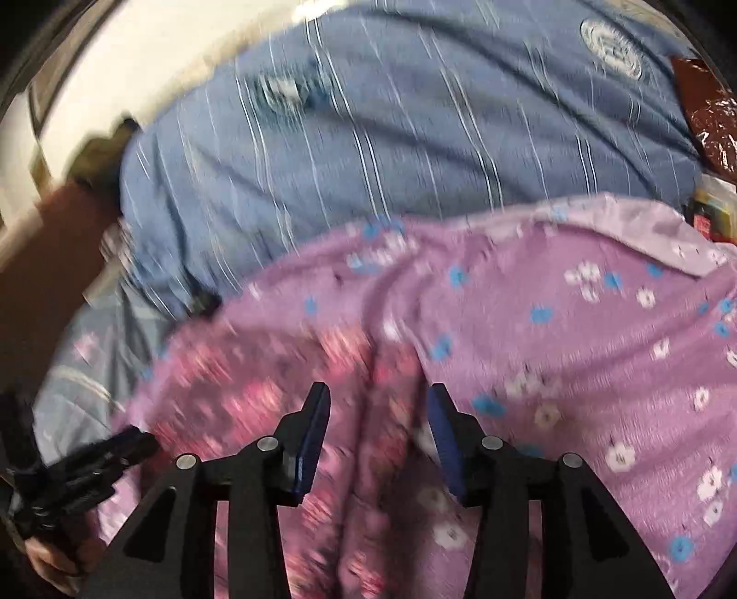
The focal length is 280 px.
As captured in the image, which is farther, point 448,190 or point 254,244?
point 254,244

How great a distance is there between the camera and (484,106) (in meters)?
0.279

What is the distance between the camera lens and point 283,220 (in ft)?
1.339

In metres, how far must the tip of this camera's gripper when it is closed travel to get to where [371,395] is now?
0.091

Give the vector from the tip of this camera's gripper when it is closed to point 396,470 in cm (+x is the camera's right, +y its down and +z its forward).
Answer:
(1.5, 6.8, 3.9)

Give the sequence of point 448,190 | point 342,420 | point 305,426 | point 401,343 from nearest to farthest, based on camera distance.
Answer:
point 305,426, point 342,420, point 401,343, point 448,190

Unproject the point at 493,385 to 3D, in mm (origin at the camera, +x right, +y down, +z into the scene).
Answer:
(90, 54, 194)

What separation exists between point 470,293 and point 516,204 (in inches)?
6.65

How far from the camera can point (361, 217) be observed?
1.269ft

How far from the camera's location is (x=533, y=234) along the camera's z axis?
29.6 centimetres

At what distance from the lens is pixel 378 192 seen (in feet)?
1.212

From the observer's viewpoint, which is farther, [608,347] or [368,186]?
[368,186]

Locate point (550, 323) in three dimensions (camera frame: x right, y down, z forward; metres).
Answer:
(0.153, 0.008, 0.208)

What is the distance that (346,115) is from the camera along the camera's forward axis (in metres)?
0.327

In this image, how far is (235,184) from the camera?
39.7cm

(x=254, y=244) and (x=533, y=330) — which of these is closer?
(x=533, y=330)

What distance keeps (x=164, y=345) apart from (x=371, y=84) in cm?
56.9

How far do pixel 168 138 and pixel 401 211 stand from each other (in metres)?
0.503

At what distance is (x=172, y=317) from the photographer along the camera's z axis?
47.0 centimetres

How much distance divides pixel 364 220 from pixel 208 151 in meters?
0.320

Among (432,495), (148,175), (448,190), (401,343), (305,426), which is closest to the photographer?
(305,426)

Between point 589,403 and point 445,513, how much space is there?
12.5 centimetres

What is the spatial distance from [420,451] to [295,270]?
321 mm

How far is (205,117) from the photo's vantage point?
1.153 ft

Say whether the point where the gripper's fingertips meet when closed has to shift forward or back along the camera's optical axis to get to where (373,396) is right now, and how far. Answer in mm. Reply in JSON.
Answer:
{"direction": "forward", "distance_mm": 86}

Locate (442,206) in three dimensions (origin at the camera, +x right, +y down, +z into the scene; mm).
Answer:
(95, -146, 358)

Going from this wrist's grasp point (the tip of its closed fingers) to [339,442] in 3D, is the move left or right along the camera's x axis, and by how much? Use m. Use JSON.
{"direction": "left", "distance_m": 0.024}
